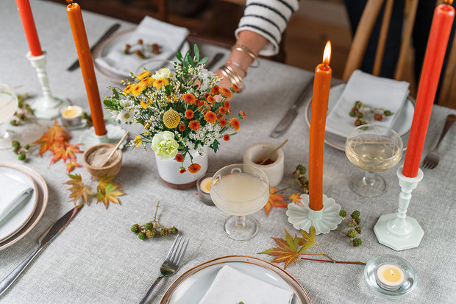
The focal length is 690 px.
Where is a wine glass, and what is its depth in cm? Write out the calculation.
Position in the image: (240, 197)
Endpoints: (238, 163), (242, 240)
Size in the image = sqrt((242 - 238)**2 + (240 - 163)**2) = 77 px
True size ~ 13.6 cm
Distance = focal length * true size / size in the image = 690 * 13.6 / 77 = 121.9 cm
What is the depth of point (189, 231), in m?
1.24
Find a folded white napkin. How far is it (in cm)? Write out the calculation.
Position in the image: (148, 37)
Endpoints: (101, 65), (184, 27)
Size in the image = sqrt((184 - 101)**2 + (65 - 27)**2) = 91 px
True size ~ 22.1 cm
Distance = focal length * true size / size in the image = 690 * 22.1 / 91 = 167.6 cm
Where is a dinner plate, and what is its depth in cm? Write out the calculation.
Position in the image: (397, 126)
Endpoints: (305, 115), (411, 121)
Size in the image = sqrt((411 - 305)**2 + (121 - 115)**2) = 106 px
True size ~ 22.1 cm
Distance = focal length * true size / size in the image = 690 * 22.1 / 106 = 143.9 cm
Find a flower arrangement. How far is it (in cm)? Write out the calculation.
Position in the image: (176, 110)
Endpoints: (104, 99), (244, 117)
Size in the image = sqrt((244 - 104)**2 + (117 - 99)**2) = 141 px
True size ~ 24.7 cm
Distance = focal length * true size / size in the image = 690 * 24.7 / 141 = 120.9 cm
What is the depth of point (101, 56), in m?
1.64
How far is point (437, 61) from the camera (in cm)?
100.5
